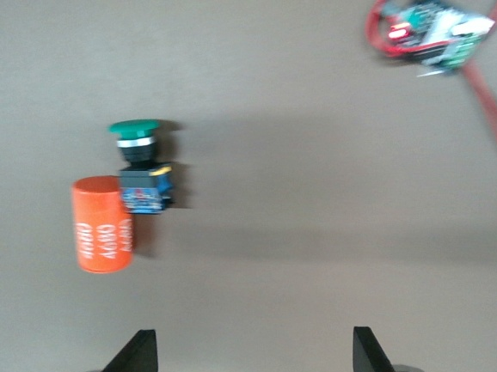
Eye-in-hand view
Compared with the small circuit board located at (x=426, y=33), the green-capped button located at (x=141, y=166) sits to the left in the photo.
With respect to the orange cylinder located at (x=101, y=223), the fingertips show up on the right side of the frame.
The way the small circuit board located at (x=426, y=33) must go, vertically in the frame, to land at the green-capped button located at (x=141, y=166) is down.
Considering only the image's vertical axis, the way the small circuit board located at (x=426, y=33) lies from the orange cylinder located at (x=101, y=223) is up.
